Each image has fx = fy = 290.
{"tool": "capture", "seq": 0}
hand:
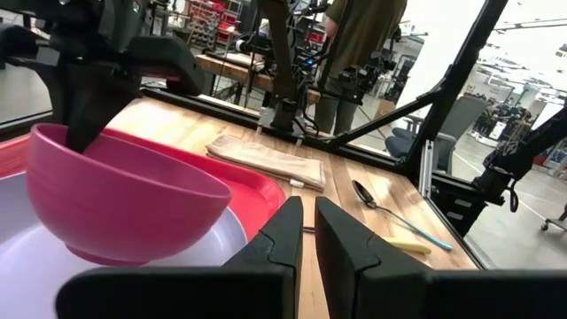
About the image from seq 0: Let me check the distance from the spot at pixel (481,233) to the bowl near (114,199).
330.1 centimeters
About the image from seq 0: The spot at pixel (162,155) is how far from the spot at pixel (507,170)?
87.4 centimeters
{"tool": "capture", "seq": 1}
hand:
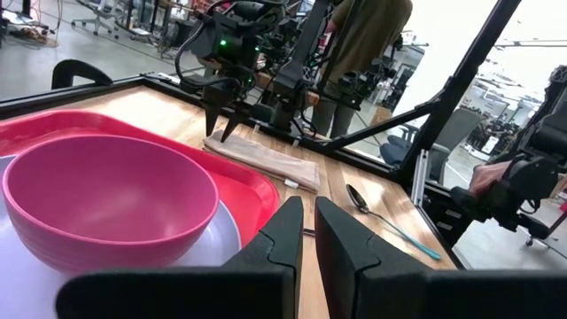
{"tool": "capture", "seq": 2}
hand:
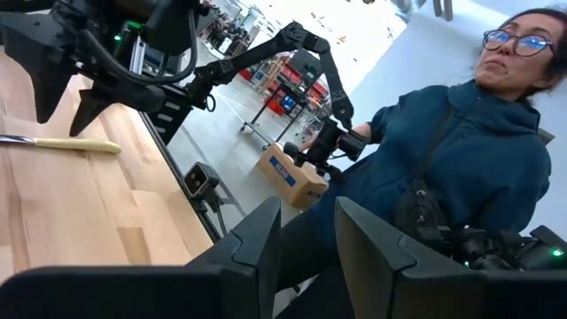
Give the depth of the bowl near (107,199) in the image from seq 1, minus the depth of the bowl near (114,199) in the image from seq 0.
11.9 centimeters
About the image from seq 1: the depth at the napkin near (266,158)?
59.1 centimeters
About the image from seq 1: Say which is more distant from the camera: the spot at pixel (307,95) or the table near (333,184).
the spot at pixel (307,95)
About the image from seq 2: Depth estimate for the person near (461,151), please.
58.0 centimeters
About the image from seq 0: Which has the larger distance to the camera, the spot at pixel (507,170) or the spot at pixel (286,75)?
the spot at pixel (507,170)
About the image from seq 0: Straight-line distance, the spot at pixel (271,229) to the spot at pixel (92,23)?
24.6 centimeters
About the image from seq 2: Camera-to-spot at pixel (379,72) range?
377.7 centimeters
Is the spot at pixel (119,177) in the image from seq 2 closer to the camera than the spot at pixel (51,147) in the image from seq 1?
no
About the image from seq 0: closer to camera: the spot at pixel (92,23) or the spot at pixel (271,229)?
the spot at pixel (271,229)
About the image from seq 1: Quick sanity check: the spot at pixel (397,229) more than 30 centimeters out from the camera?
yes
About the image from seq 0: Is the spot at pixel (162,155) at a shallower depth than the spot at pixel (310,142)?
yes
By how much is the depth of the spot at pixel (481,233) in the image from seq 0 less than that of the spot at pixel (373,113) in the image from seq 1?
164.9 centimeters
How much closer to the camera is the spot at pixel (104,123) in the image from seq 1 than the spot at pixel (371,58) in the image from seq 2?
353.0 centimeters
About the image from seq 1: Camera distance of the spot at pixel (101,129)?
45.6 centimeters
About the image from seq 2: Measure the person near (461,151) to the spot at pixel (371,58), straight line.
378.9 centimeters
